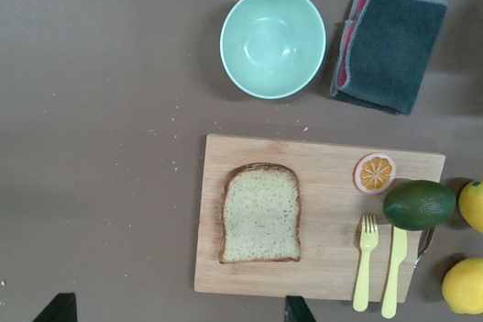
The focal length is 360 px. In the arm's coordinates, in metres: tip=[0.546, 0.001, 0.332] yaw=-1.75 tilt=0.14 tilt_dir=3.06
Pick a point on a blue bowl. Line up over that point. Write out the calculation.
Blue bowl: at (273, 31)
Where the gripper would land: (193, 155)
Offset right in the picture ≈ 0.100 m
Offset up in the picture ≈ 0.156 m
Picture right, in the arm's axes = (cos(yaw), sin(yaw)) = (cos(-1.75), sin(-1.75)) = (-0.178, -0.984)
Picture up, in the arm's axes = (-sin(yaw), cos(yaw)) = (0.984, -0.178)
Move = offset right · picture right + offset up · picture up = 0.100 · (-0.178, -0.984) + 0.156 · (0.984, -0.178) = (0.136, -0.126) m
Target = tip + move = (0.546, 0.001) + (0.136, -0.126) = (0.682, -0.125) m
Length of the move = √(0.136² + (-0.126)²) = 0.185 m
Already lined up (within 0.02 m)? 0.185 ≥ 0.02, so no
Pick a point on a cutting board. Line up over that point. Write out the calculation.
Cutting board: at (334, 205)
Where the gripper would land: (193, 155)
Offset right in the picture ≈ 0.196 m
Offset up in the picture ≈ -0.072 m
Picture right, in the arm's axes = (cos(yaw), sin(yaw)) = (cos(-1.75), sin(-1.75)) = (-0.178, -0.984)
Picture up, in the arm's axes = (-sin(yaw), cos(yaw)) = (0.984, -0.178)
Move = offset right · picture right + offset up · picture up = 0.196 · (-0.178, -0.984) + (-0.072) · (0.984, -0.178) = (-0.106, -0.180) m
Target = tip + move = (0.546, 0.001) + (-0.106, -0.180) = (0.440, -0.179) m
Length of the move = √((-0.106)² + (-0.180)²) = 0.209 m
Already lined up (within 0.02 m)? 0.209 ≥ 0.02, so no
